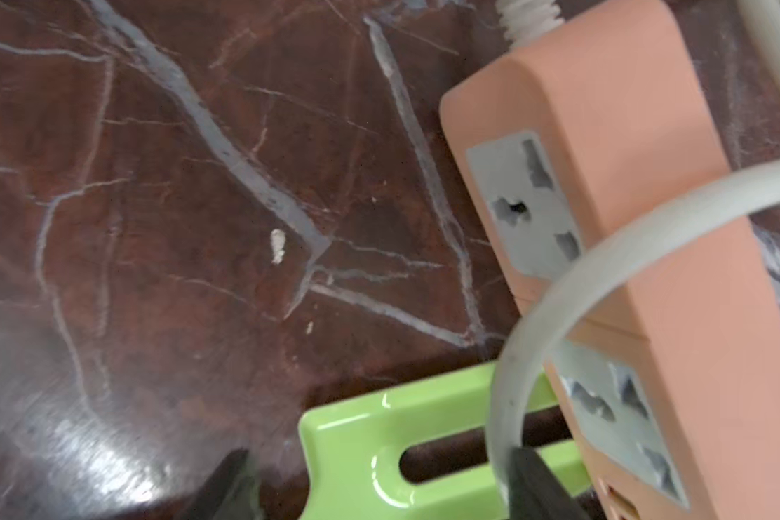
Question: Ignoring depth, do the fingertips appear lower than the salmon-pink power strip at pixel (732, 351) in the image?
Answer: Yes.

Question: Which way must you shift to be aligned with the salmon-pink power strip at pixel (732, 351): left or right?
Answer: Relative to my fingers, the salmon-pink power strip at pixel (732, 351) is on my right.

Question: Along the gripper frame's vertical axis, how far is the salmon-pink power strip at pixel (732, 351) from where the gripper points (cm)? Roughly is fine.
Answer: The TCP, moving up or down in the tool frame to center on the salmon-pink power strip at pixel (732, 351), needs to go 2 cm up.

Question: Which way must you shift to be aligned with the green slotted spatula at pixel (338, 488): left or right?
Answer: Relative to my fingers, the green slotted spatula at pixel (338, 488) is on my left.

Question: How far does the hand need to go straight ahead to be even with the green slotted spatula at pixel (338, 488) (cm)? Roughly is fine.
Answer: In the pointing direction, the distance still to close between the jaws and the green slotted spatula at pixel (338, 488) is 2 cm.

